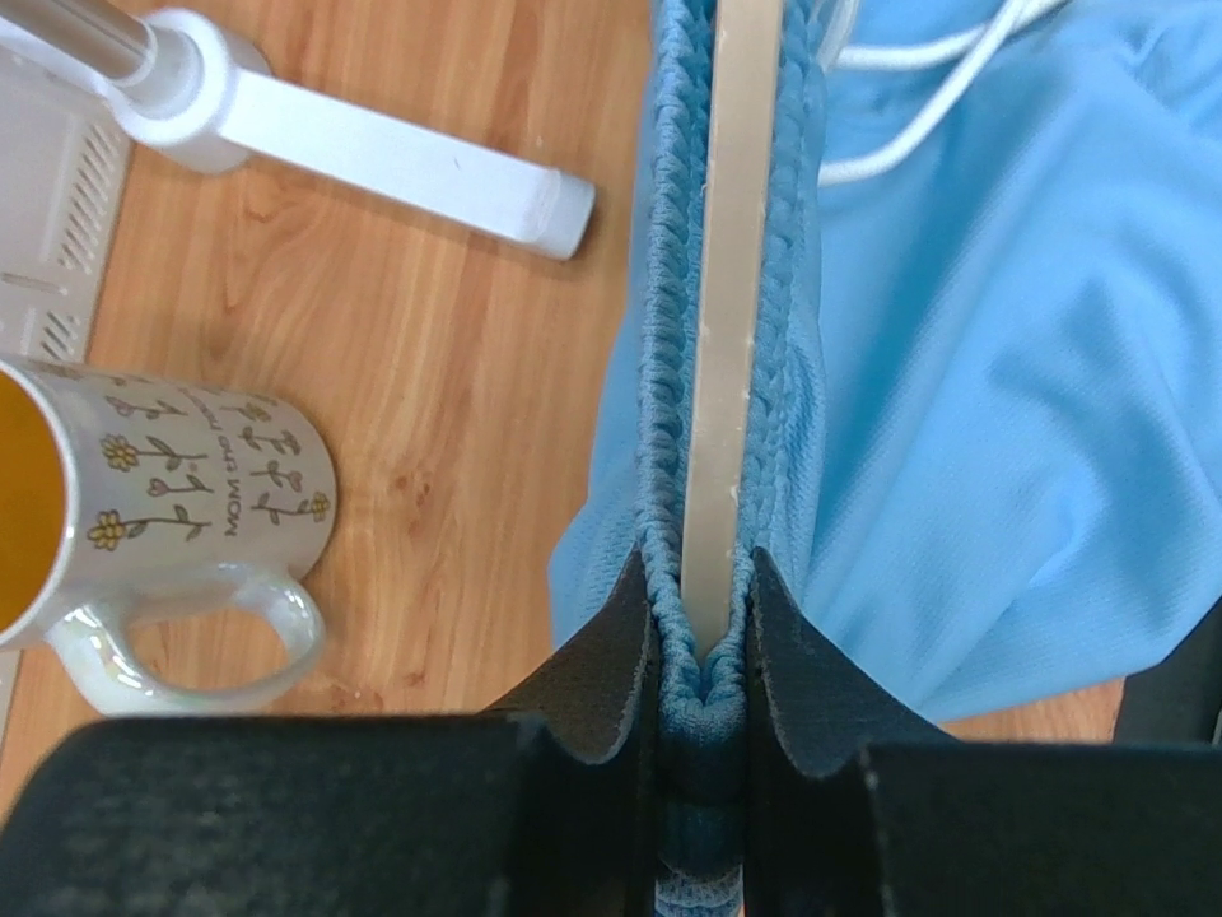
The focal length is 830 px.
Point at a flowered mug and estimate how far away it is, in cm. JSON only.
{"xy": [111, 498], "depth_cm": 22.9}
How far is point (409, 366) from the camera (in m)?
0.332
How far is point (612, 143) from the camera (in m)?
0.317
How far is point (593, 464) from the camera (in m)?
0.295
